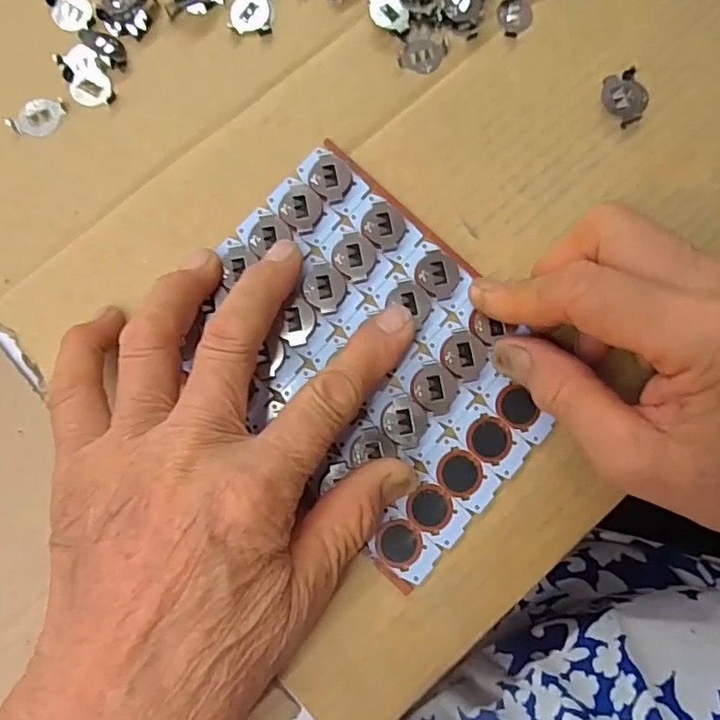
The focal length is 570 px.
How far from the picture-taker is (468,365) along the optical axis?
0.23 meters

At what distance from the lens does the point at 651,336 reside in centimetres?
17.5

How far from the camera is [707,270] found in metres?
0.18

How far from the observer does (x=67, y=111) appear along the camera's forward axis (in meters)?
0.24

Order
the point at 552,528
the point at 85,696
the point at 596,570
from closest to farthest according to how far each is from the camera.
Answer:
the point at 85,696
the point at 552,528
the point at 596,570

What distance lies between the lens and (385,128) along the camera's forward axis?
243 millimetres

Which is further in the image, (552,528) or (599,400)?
(552,528)

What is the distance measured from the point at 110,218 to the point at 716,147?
26.3cm

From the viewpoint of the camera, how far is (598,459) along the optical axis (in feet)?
0.64

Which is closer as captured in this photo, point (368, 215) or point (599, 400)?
point (599, 400)

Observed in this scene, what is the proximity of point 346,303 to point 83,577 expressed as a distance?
0.433 feet

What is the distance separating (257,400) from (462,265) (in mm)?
100

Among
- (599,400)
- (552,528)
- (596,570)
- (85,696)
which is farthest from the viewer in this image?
(596,570)

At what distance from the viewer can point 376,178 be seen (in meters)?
0.24

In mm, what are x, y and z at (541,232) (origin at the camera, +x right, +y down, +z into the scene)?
(77, -54, 240)

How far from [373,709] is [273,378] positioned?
0.13m

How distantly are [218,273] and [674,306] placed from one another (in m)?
0.16

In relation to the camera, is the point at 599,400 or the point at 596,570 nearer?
the point at 599,400

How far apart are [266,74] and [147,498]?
18.7 centimetres

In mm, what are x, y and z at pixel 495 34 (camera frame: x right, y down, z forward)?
(60, -145, 251)

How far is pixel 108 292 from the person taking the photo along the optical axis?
9.04 inches

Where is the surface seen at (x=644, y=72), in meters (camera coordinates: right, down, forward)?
(0.125, -0.127, 0.250)

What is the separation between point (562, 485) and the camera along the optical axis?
22.7cm
